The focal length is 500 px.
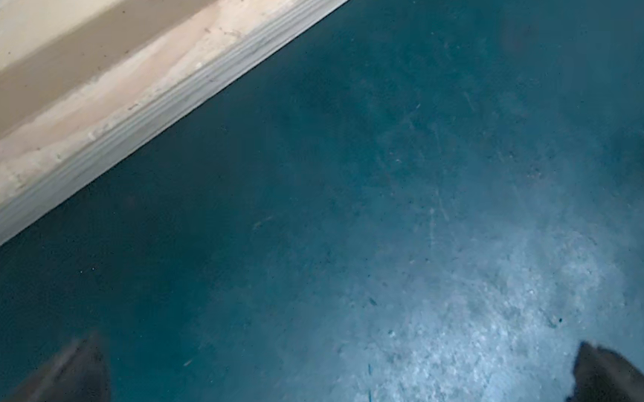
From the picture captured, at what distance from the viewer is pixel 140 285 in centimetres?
20.0

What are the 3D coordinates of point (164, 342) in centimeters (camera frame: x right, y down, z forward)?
(-5.8, 4.6, 20.2)

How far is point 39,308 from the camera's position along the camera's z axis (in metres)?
0.194

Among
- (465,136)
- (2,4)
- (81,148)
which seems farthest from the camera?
(465,136)

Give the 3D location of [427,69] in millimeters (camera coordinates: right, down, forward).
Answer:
(49, -58, 223)

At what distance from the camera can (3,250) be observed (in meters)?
0.192

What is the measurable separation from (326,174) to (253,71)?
2.02 inches

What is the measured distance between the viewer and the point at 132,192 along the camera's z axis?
0.200 metres

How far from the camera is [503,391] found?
228 mm

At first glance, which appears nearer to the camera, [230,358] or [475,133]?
[230,358]

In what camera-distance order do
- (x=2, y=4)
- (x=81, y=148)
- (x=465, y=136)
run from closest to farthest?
(x=81, y=148), (x=2, y=4), (x=465, y=136)

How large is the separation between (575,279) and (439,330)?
0.228 ft

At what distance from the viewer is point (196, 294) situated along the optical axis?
20.4 cm

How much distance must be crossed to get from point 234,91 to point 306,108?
1.22 inches

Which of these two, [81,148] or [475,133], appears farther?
[475,133]

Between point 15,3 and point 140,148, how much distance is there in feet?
0.234

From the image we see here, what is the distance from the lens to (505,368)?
8.97 inches

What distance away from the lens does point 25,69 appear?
0.189m

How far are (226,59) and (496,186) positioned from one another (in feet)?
0.439

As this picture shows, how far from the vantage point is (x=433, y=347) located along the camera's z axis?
22.2 cm

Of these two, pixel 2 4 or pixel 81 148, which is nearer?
pixel 81 148

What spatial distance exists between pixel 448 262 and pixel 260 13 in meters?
0.129

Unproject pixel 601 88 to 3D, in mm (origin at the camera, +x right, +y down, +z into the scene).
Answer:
(140, -53, 240)
